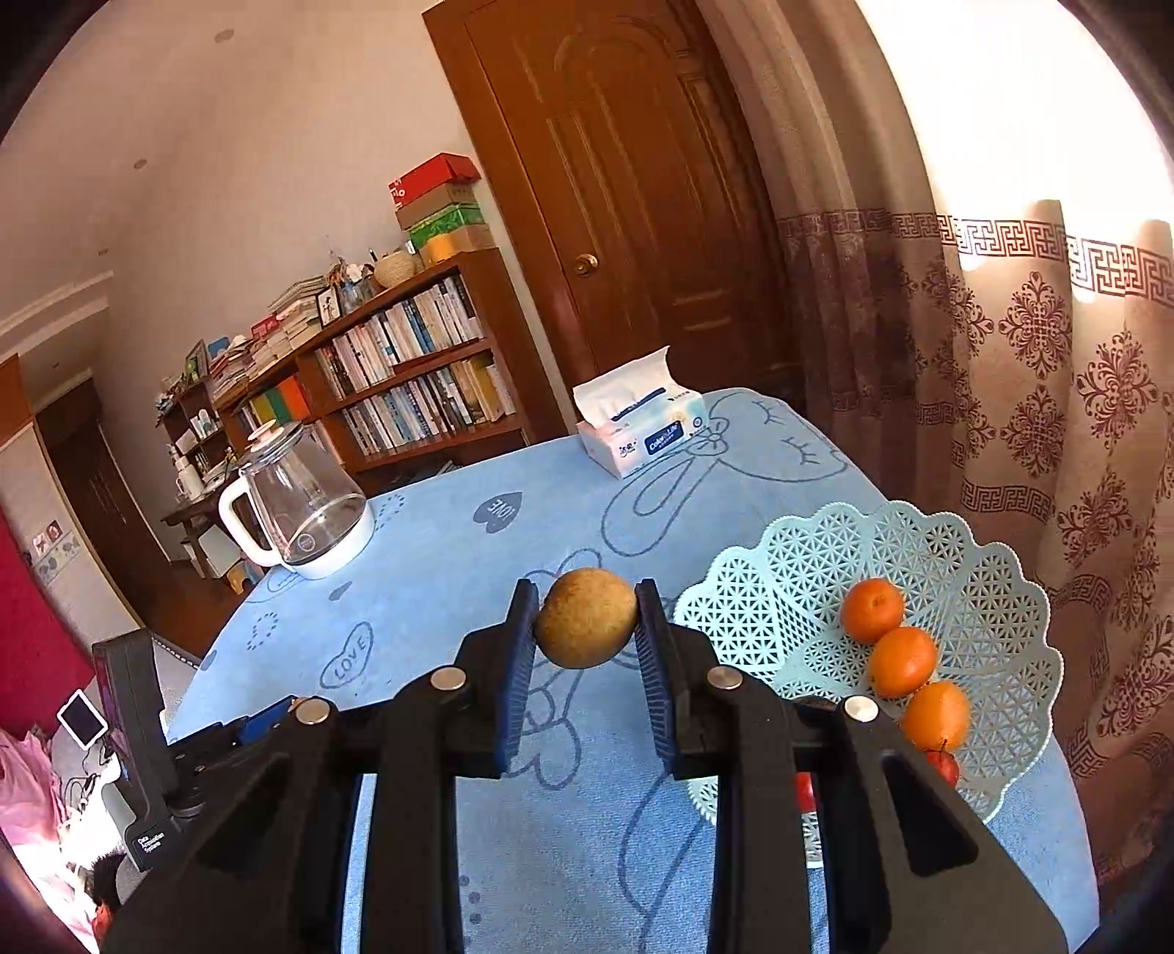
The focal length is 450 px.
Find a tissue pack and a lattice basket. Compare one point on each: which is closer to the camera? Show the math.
Tissue pack: pixel (637, 415), depth ≈ 48.3 cm
Lattice basket: pixel (768, 604), depth ≈ 25.6 cm
Compare the depths: 25.6 < 48.3
Closer: lattice basket
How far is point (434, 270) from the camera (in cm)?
113.4
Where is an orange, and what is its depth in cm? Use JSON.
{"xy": [874, 604], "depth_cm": 20.6}
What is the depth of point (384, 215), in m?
1.263
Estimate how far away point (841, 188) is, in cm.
62.6
